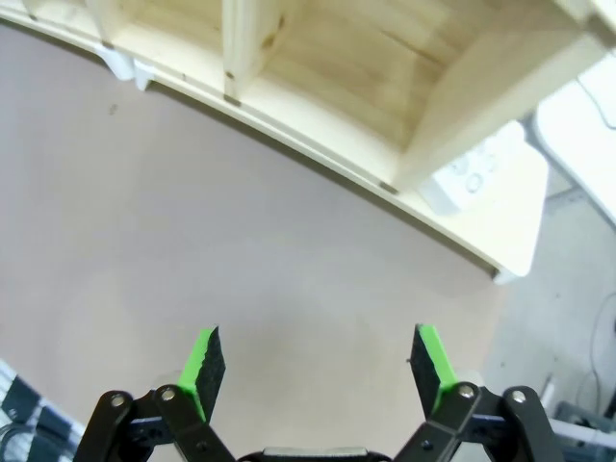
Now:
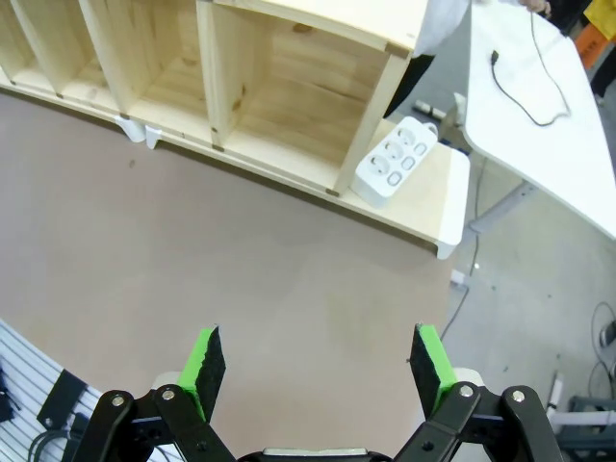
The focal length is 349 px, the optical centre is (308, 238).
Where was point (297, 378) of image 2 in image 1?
[308, 423]
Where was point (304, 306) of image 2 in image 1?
[328, 334]
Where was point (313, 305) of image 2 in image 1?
[339, 334]
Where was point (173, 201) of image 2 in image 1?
[163, 168]
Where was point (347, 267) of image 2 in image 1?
[389, 285]
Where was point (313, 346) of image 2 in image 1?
[332, 385]
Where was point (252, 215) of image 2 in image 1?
[271, 199]
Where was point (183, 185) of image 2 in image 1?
[179, 146]
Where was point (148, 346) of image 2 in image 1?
[120, 366]
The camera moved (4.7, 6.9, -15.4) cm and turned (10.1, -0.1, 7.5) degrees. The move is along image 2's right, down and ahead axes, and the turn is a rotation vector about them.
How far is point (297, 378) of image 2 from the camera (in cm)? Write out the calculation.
Same point in image 1: (308, 423)
Lens distortion: too large to triangulate
Depth by eye ≈ 47.2 cm
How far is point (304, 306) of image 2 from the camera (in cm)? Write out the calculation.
Same point in image 1: (328, 334)
Lens distortion: small
Corrected for the turn = (328, 334) rotated by (-10.1, 0.1, -7.5) degrees = (347, 400)
Shift in y = 400 − 306 = 94 px
Pixels from centre = 400 − 238 = 162 px
Depth = (focal length × move down − pixels from centre × move ahead) / shift = (349 × 6.9 − 162 × (-15.4)) / 94 = (2408.1 − (-2494.8)) / 94 = 4902.9 / 94 = 52.2 cm
